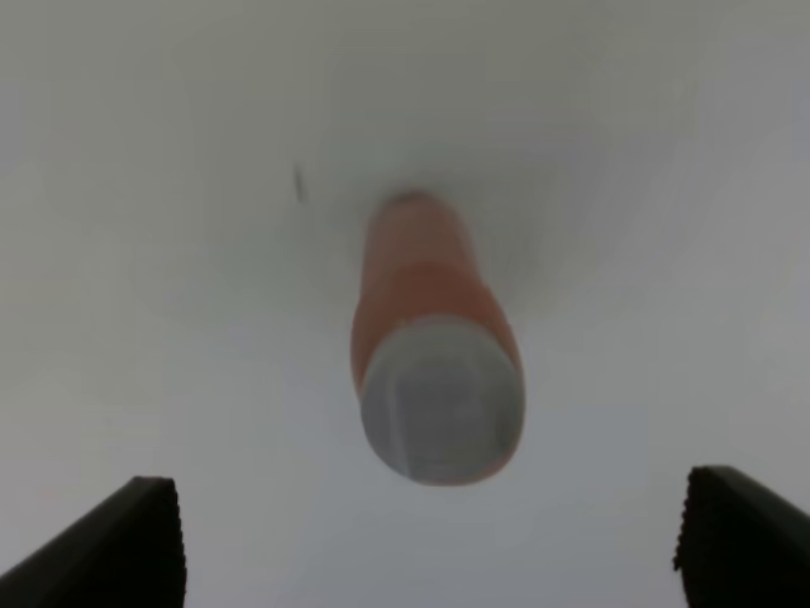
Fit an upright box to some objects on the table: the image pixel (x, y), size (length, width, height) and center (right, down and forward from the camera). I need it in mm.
1. orange bottle: [439, 384]; [32, 29, 115]; [5, -1, 180] mm

